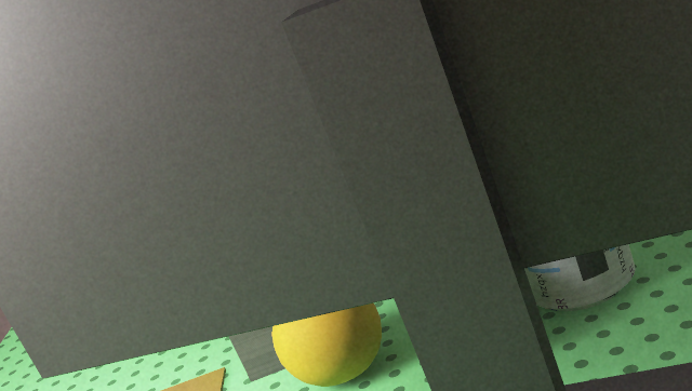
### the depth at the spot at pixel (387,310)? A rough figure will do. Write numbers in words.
Seventy-one centimetres.

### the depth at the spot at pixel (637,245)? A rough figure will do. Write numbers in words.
Sixty-five centimetres.

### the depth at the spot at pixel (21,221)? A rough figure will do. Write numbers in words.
Forty-four centimetres.

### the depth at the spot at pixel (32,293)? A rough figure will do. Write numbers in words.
Forty-six centimetres.

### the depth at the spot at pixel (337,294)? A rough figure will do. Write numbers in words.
Forty-one centimetres.

